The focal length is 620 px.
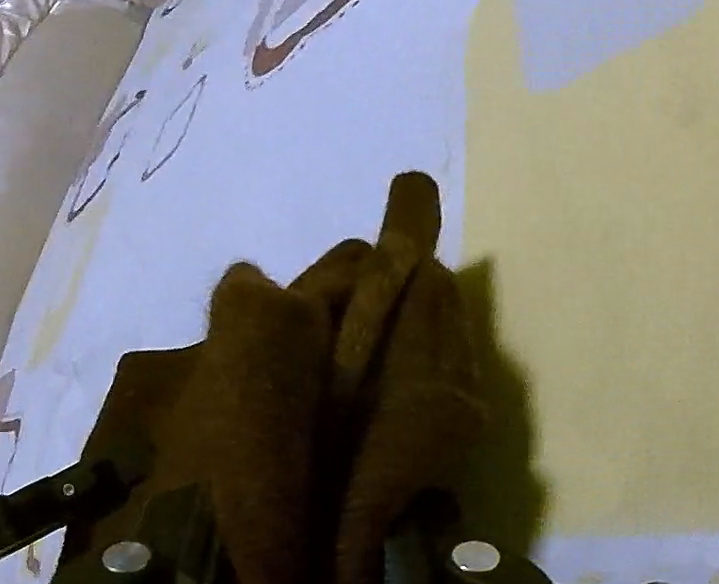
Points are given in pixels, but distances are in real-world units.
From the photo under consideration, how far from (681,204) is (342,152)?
0.156 meters

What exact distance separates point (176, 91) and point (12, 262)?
0.607m

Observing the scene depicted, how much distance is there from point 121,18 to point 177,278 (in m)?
1.238

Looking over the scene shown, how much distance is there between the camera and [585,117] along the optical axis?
146 millimetres

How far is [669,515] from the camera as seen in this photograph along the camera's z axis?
3.58 inches

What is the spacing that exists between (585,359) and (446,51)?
140 millimetres

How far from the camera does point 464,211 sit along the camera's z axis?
0.170 meters

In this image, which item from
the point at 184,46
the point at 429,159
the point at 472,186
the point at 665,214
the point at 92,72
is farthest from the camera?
the point at 92,72

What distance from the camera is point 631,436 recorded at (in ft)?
0.341

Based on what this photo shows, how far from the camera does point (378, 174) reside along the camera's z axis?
0.216 metres

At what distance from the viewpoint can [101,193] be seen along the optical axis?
2.488 feet

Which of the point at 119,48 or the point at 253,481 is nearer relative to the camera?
the point at 253,481

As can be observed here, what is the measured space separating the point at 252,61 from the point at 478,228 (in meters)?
0.318

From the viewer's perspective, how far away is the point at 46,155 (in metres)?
1.113

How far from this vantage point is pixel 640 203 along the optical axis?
0.123m

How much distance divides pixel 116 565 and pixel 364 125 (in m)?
0.199

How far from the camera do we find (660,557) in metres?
0.088

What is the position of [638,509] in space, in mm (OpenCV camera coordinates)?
(50, 38, 96)

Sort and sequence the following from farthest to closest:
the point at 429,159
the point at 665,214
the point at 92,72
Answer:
the point at 92,72 → the point at 429,159 → the point at 665,214

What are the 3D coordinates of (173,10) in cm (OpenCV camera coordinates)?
(-36.4, -56.6, 110.2)

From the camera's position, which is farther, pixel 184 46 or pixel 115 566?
pixel 184 46

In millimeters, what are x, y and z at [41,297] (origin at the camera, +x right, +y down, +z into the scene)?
(-472, 9, 832)

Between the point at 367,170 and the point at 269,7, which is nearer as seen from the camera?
the point at 367,170
